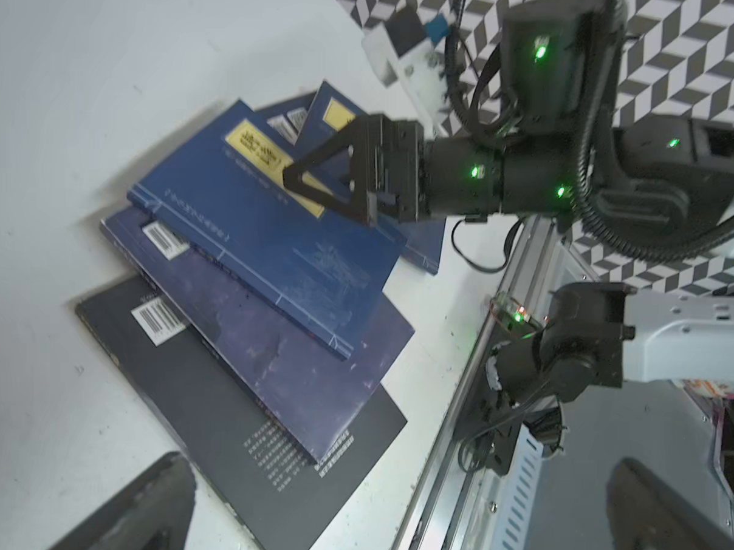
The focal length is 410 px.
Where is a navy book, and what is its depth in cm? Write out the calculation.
Position in the image: (311, 261)
Opposite edges: (180, 146), (381, 296)
Span in the image = √((381 - 180)² + (296 - 146)²) = 251 px
Real span ≈ 19.9 cm
Distance from the camera = focal length · real span / span in the image = 410 · 19.9 / 251 = 32.5 cm
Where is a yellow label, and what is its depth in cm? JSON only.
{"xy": [246, 140], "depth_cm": 34.8}
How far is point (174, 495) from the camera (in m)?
0.09
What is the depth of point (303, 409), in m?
0.30
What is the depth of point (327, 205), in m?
0.30
